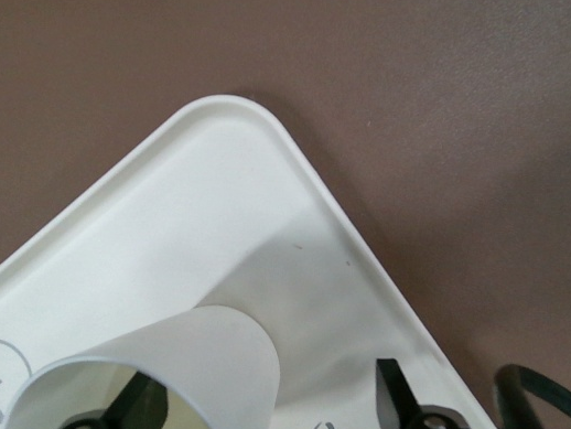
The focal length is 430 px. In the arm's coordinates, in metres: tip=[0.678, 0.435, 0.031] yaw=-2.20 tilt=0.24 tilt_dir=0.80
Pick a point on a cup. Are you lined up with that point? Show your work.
Cup: pixel (181, 375)
Going straight down, the gripper lands at: (269, 372)
Gap right in the picture ≈ -0.014 m
Gap up in the picture ≈ 0.017 m
Picture right, in the arm's axes = (cos(yaw), sin(yaw)) = (cos(-2.20), sin(-2.20)) = (-0.589, -0.808)
Picture up, in the arm's axes = (-sin(yaw), cos(yaw)) = (0.808, -0.589)
Move = gap right · picture right + gap up · picture up = -0.014 · (-0.589, -0.808) + 0.017 · (0.808, -0.589) = (0.022, 0.001) m
Goal = tip + move = (0.678, 0.435) + (0.022, 0.001) = (0.700, 0.436) m
Distance to move = √(0.022² + 0.001²) = 0.022 m
Lined up (within 0.02 m)? 0.022 ≥ 0.02, so no
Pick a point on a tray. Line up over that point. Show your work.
Tray: pixel (197, 205)
Going straight down, the gripper lands at: (269, 372)
Gap right in the picture ≈ -0.041 m
Gap up in the picture ≈ 0.063 m
Picture right, in the arm's axes = (cos(yaw), sin(yaw)) = (cos(-2.20), sin(-2.20)) = (-0.589, -0.808)
Picture up, in the arm's axes = (-sin(yaw), cos(yaw)) = (0.808, -0.589)
Move = gap right · picture right + gap up · picture up = -0.041 · (-0.589, -0.808) + 0.063 · (0.808, -0.589) = (0.075, -0.004) m
Goal = tip + move = (0.678, 0.435) + (0.075, -0.004) = (0.753, 0.431) m
Distance to move = √(0.075² + (-0.004)²) = 0.075 m
Lined up to begin with (within 0.02 m)? 0.075 ≥ 0.02, so no
